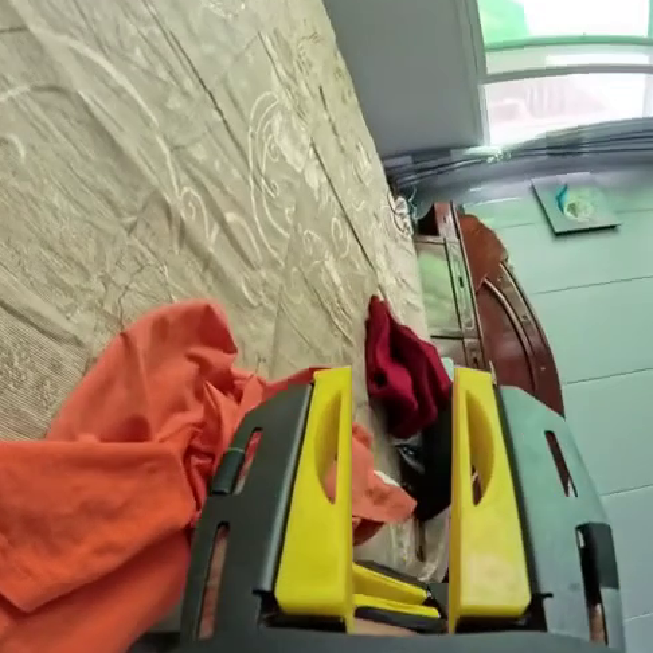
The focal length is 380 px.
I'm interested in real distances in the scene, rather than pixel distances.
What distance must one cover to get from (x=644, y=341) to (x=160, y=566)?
2447mm

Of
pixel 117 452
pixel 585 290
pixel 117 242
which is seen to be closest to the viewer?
pixel 117 452

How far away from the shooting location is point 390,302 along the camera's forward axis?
1543 millimetres

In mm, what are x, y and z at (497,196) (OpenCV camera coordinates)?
(1334, -1091, 2757)

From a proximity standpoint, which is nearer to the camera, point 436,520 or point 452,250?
point 436,520

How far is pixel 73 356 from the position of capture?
262 mm

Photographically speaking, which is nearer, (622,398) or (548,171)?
(622,398)

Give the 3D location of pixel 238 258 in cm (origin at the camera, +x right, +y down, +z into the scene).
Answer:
(-12.7, -9.8, 53.9)

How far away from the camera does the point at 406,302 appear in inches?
72.43

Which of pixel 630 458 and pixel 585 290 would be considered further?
pixel 585 290

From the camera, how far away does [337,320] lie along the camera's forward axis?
913 mm

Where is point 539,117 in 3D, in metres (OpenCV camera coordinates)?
(1.574, -1.723, 2.430)

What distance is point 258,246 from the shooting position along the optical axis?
0.603 meters

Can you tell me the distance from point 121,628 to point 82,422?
0.146 metres

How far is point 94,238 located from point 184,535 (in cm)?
26.2

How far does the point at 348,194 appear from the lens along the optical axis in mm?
1236

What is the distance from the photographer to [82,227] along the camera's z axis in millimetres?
295

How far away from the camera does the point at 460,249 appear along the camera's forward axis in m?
2.360

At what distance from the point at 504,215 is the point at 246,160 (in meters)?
2.569

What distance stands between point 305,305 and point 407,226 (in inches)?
72.37

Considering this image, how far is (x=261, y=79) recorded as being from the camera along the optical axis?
0.700 meters

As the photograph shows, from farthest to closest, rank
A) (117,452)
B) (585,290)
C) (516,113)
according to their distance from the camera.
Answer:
(516,113), (585,290), (117,452)

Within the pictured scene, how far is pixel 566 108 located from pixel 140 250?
325.6cm
